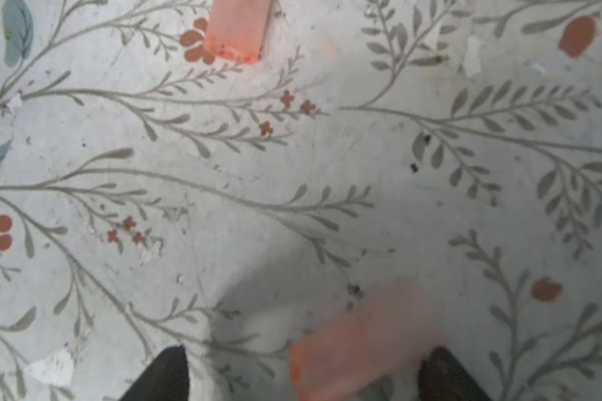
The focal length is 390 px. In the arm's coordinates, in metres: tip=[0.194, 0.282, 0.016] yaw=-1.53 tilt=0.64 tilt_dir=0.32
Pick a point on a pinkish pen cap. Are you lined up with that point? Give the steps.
Pinkish pen cap: at (362, 345)
Spot straight below the gripper: (307, 359)
Gap right in the picture ~ 0.014 m
Gap up in the picture ~ 0.003 m
Picture right, in the arm's axes = (cos(yaw), sin(yaw)) = (cos(-1.53), sin(-1.53)) = (0.041, -0.999)
Picture up, in the arm's axes = (-sin(yaw), cos(yaw)) = (0.999, 0.041)
Move = gap right * picture right + gap up * picture up = 0.014 * (0.041, -0.999) + 0.003 * (0.999, 0.041) = (0.004, -0.014) m
New position = tip + move = (0.194, 0.282) + (0.004, -0.014) = (0.198, 0.268) m
Length of the move = sqrt(0.004**2 + (-0.014)**2) = 0.015 m
Lined up (within 0.02 m)? 0.015 < 0.02, so yes
